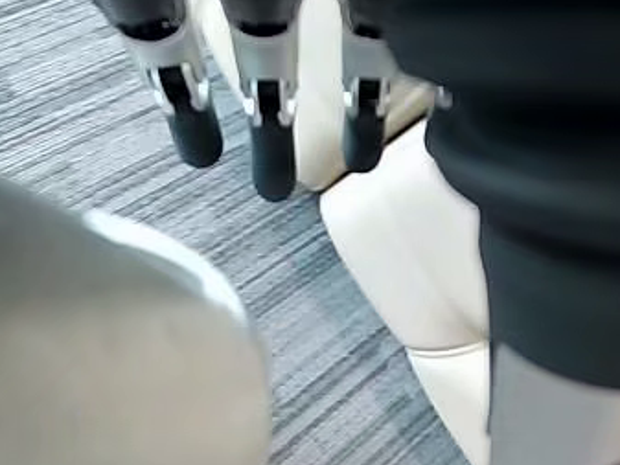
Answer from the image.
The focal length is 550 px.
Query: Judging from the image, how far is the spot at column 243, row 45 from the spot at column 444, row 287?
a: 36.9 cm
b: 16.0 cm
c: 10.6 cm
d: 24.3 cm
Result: a
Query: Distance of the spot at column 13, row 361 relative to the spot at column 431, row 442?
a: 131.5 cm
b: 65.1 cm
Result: b
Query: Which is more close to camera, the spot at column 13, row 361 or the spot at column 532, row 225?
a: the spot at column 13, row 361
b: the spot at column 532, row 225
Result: b
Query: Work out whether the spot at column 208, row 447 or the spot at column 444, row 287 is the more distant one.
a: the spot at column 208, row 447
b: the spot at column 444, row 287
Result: b
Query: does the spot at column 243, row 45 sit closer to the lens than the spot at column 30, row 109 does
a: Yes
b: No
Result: a
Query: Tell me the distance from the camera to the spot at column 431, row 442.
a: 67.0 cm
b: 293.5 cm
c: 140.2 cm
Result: a
